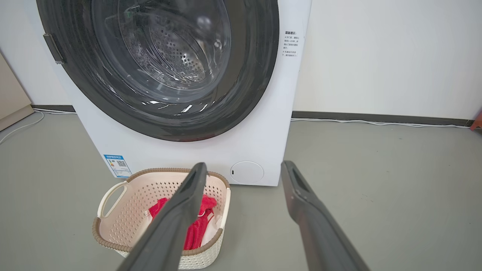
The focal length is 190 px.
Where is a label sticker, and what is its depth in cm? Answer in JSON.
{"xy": [292, 38], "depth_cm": 39.0}
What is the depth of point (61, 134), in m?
0.974
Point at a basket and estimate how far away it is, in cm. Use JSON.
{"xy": [119, 226], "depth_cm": 48.9}
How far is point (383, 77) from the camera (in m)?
0.838
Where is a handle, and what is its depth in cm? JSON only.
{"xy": [121, 184], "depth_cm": 51.2}
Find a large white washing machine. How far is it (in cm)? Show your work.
Position in the image: (176, 69)
Endpoints: (67, 92), (294, 92)
Apparent size = 294 - 67 = 227 px
Real size ≈ 61.8 cm
Depth = focal length * real size / apparent size = 190 * 61.8 / 227 = 51.7 cm
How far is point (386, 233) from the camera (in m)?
0.530
